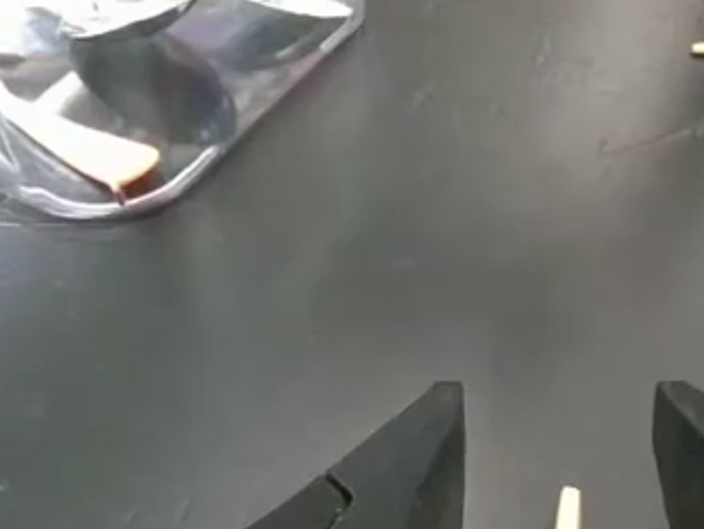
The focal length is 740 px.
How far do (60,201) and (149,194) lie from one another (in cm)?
2.4

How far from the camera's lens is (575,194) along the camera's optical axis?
21.4 cm

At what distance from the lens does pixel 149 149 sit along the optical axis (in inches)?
9.19

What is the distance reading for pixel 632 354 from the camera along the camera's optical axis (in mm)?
174

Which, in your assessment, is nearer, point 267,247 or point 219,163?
point 267,247

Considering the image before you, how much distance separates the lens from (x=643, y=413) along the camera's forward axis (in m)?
0.162

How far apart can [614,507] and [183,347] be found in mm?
108

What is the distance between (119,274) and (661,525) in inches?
5.81

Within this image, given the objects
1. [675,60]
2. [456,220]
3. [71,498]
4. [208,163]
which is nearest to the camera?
[71,498]

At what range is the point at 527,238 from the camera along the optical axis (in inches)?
8.03

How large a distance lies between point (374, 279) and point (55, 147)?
0.355ft

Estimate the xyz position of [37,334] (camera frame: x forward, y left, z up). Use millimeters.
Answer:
(195, 74, -17)

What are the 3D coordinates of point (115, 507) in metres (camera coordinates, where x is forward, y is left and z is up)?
(0.161, 0.047, -0.050)

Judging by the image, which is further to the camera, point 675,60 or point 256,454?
point 675,60

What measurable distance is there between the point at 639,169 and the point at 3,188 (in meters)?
0.187

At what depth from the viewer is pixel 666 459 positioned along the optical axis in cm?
9.3

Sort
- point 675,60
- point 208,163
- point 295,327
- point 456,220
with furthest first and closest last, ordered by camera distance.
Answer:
point 675,60
point 208,163
point 456,220
point 295,327

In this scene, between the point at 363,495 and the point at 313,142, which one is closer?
the point at 363,495

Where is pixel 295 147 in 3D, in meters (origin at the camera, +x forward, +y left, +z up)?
(0.239, 0.016, 0.036)

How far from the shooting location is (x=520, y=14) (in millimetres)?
286

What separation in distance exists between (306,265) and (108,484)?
0.071 m

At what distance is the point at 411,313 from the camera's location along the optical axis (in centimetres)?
18.9

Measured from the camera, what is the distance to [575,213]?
21.0cm
